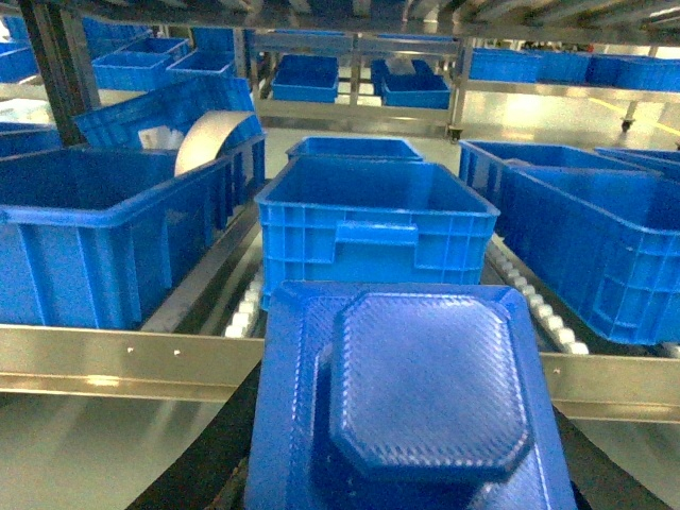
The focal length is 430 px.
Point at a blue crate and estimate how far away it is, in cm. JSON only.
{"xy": [357, 220], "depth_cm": 54.2}
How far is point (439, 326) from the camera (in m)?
0.066
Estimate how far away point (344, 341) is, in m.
0.062
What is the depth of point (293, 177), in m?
0.842
